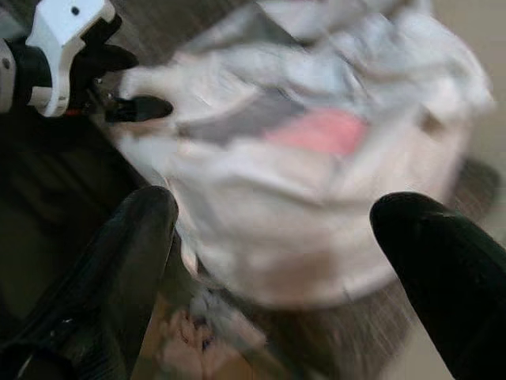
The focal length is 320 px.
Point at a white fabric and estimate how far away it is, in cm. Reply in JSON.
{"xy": [274, 217], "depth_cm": 25.8}
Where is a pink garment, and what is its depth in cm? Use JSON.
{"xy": [334, 131], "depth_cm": 33.5}
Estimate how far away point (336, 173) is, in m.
0.24
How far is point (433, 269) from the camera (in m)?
0.07
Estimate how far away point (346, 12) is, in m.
0.39
